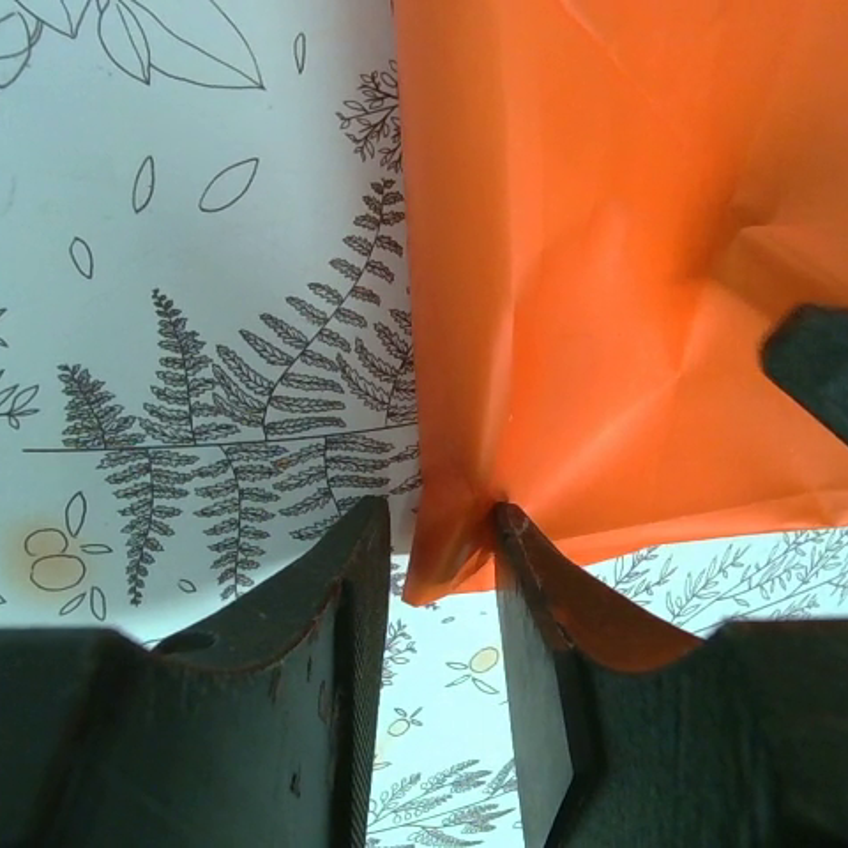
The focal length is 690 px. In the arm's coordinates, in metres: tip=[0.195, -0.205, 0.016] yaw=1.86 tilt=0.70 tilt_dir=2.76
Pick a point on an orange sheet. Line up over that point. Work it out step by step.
Orange sheet: pixel (642, 175)
Spot straight below the gripper: (436, 510)
Offset right in the picture ≈ 0.047 m
Offset up in the picture ≈ 0.068 m
Picture right, in the arm's axes = (cos(yaw), sin(yaw)) = (cos(1.86), sin(1.86)) = (-0.285, 0.958)
Picture up, in the arm's axes = (-sin(yaw), cos(yaw)) = (-0.958, -0.285)
Move = offset right × picture right + offset up × picture up = 0.047 × (-0.285, 0.958) + 0.068 × (-0.958, -0.285) = (-0.079, 0.026) m
New position = tip + move = (0.195, -0.205) + (-0.079, 0.026) = (0.116, -0.179) m
Distance to move = √((-0.079)² + 0.026²) = 0.083 m
Already lined up (within 0.02 m)? 0.083 ≥ 0.02, so no
